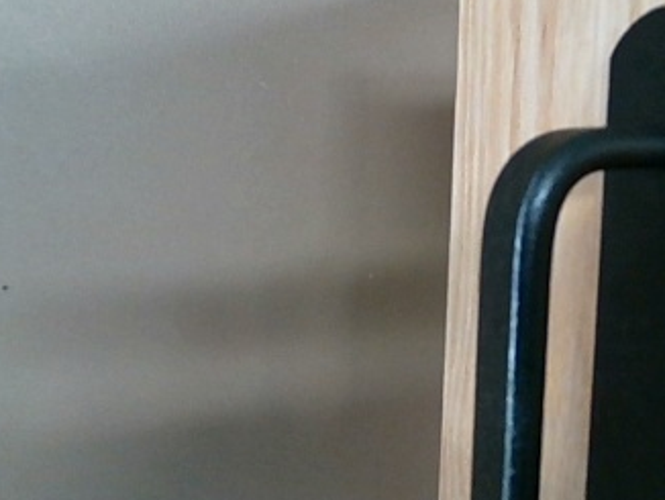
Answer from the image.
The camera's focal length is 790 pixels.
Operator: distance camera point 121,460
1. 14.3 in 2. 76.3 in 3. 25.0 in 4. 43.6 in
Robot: 1
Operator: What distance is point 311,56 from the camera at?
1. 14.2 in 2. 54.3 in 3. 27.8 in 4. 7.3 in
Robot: 1
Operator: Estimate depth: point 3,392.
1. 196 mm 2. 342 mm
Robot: 2
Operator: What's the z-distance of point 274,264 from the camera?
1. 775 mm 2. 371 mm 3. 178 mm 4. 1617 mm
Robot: 2
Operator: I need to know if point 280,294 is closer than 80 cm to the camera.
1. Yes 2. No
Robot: 1
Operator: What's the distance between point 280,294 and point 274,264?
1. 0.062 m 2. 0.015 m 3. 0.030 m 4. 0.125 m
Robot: 2
